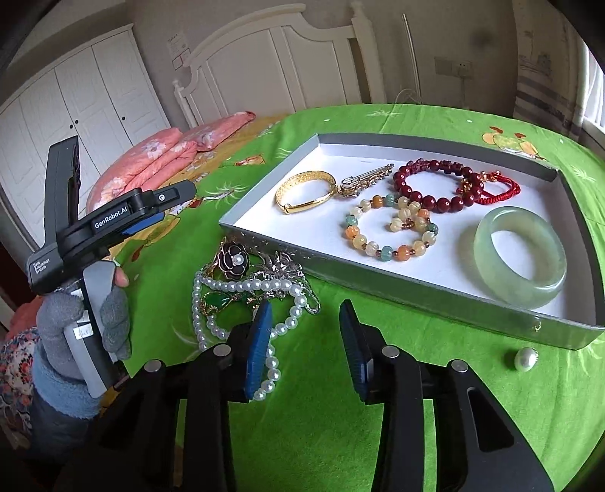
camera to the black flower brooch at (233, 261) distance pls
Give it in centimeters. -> 16.8 centimeters
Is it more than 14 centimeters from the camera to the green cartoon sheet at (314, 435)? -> No
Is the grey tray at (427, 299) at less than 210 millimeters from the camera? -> Yes
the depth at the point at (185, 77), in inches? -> 50.3 inches
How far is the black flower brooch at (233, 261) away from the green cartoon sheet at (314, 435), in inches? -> 5.1 inches
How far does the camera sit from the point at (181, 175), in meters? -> 1.000 meters
